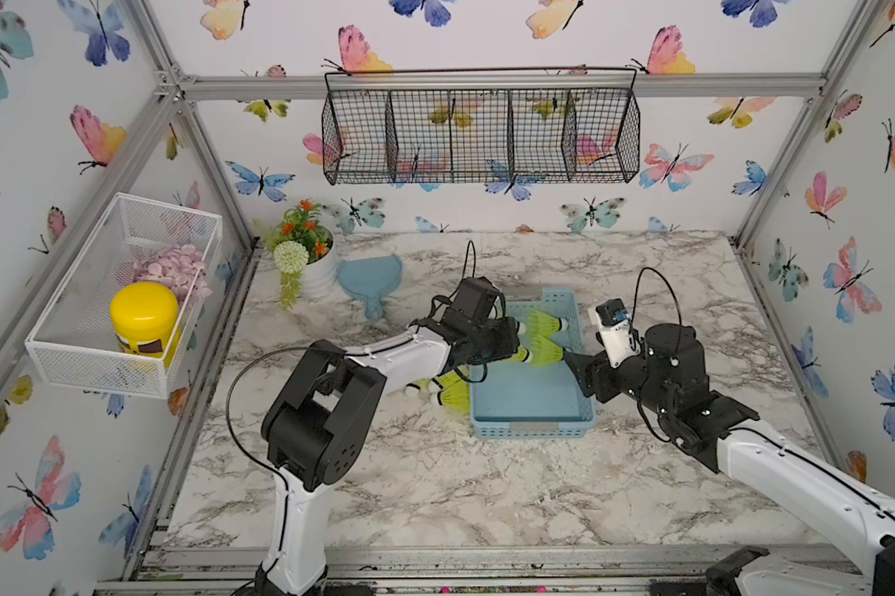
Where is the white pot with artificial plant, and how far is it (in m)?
(301, 247), 1.015 m
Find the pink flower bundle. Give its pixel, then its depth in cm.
(183, 268), 70.5 cm
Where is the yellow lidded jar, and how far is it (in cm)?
(143, 315), 64.1 cm
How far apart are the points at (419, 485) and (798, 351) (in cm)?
81.6
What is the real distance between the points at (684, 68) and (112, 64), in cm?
96.7
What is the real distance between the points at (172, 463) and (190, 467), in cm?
7.3
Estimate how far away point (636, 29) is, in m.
0.900
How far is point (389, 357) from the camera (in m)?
0.612
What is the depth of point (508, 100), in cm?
94.7
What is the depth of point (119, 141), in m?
0.831
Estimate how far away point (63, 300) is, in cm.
64.3
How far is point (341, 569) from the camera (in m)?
0.821
